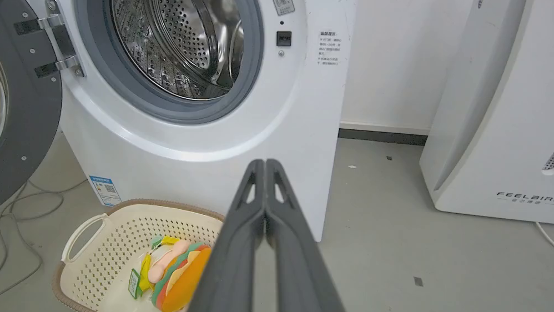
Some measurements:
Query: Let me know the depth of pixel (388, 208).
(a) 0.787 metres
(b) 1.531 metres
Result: (a)
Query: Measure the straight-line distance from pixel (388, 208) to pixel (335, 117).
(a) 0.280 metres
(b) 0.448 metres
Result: (b)
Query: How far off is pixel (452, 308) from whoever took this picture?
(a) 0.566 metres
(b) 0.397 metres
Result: (a)
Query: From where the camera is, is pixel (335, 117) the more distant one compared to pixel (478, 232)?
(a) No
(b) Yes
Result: (a)
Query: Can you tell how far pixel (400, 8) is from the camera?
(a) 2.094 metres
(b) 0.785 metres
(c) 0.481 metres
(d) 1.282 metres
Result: (b)
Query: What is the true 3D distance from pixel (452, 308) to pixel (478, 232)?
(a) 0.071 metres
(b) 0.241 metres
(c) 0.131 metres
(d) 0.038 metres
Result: (b)
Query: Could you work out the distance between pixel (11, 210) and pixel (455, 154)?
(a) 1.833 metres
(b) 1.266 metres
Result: (b)
